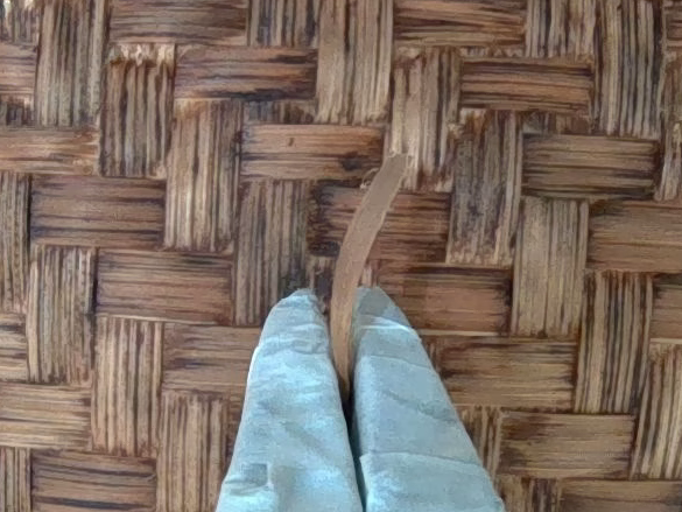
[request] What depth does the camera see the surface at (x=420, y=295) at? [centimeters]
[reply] approximately 15.2 cm
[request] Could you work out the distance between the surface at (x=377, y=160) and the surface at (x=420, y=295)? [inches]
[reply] approximately 1.1 in
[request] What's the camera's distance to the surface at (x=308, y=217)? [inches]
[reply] approximately 5.9 in
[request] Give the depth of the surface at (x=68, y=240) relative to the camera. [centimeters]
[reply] approximately 14.8 cm
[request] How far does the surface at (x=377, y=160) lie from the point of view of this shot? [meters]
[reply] approximately 0.150 m
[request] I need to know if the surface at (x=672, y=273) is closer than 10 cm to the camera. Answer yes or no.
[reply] no
